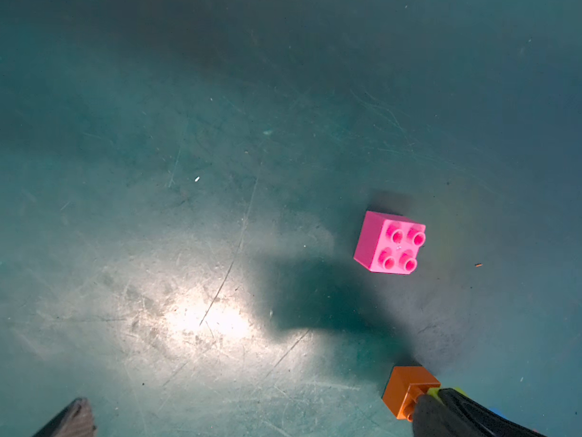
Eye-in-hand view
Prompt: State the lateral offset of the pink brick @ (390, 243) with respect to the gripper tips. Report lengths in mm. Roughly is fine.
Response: Estimate: 83 mm right.

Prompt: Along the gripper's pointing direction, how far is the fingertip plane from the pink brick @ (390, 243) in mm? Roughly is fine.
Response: The pink brick @ (390, 243) is 102 mm ahead.

